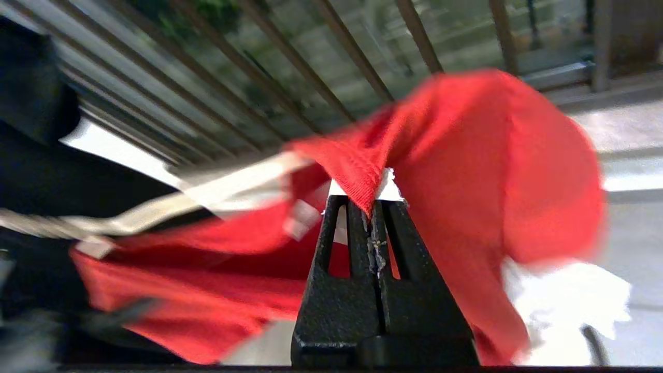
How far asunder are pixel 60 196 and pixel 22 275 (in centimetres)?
12.0

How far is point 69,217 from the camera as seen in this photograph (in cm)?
42.1

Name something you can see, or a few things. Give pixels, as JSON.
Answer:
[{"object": "blurred hanger wire", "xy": [156, 206]}]

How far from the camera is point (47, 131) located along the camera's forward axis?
0.410 metres

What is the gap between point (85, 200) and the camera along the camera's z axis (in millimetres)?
432

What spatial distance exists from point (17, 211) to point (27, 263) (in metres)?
0.082

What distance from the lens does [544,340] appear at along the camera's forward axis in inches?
16.51

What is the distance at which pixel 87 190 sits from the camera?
1.425ft

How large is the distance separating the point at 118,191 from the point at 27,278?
0.155 m

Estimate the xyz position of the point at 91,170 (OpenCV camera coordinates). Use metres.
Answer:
(-0.321, -0.024, 0.442)

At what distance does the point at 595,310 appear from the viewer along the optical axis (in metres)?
0.409

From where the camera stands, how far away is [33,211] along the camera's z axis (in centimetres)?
39.8

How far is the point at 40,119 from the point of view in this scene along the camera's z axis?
403mm

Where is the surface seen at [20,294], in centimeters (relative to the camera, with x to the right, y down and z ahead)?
(-40.4, 13.8, 43.0)
